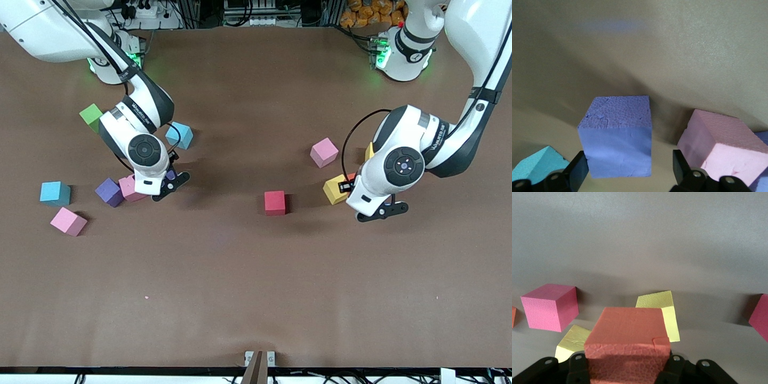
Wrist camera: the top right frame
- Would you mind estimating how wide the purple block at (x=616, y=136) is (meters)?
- approx. 0.059 m
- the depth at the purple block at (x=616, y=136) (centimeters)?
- approx. 12.6 cm
